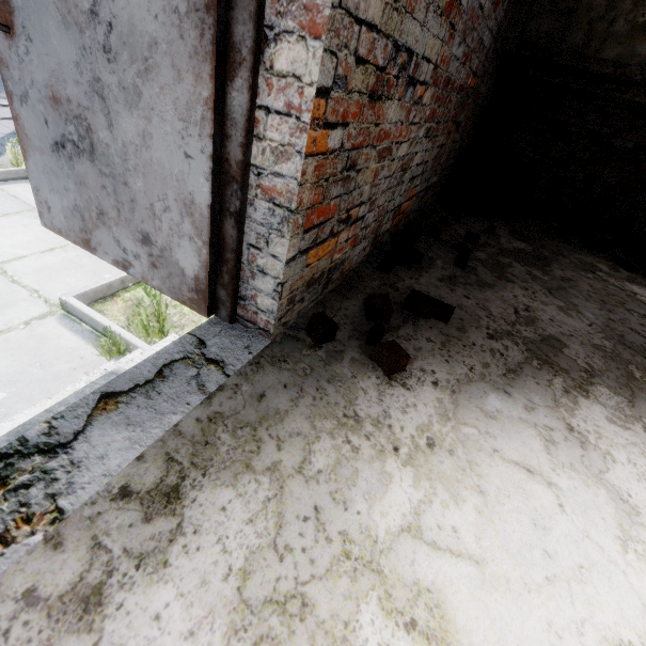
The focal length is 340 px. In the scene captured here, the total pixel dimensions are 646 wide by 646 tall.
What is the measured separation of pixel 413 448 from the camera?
4.14 feet

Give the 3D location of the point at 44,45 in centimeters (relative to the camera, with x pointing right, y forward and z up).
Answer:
(-105, 128, 105)

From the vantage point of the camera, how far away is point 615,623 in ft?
3.12

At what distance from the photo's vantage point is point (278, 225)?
49.2 inches

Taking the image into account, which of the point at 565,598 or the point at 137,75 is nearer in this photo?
the point at 565,598

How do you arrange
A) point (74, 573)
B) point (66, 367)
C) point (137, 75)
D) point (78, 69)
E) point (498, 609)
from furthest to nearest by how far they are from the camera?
1. point (66, 367)
2. point (78, 69)
3. point (137, 75)
4. point (498, 609)
5. point (74, 573)

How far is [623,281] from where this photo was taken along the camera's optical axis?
3.44 m

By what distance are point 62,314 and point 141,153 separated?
243 centimetres

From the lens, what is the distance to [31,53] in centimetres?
133

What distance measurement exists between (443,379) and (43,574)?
149cm

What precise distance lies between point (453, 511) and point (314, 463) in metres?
0.47

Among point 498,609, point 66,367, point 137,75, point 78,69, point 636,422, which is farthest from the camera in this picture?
point 66,367

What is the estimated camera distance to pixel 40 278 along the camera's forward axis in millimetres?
3335

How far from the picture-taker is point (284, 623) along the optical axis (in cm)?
80

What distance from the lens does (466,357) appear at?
70.5 inches

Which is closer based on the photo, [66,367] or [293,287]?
[293,287]

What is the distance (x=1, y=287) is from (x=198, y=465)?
3370mm

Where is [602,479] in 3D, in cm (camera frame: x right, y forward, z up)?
(110, 134, -62)

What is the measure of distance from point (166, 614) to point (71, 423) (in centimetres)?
61

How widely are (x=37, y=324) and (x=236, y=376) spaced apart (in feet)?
8.44

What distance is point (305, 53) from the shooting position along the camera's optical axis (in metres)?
0.95

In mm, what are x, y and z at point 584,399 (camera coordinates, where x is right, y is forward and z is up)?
(1325, 1727, -389)
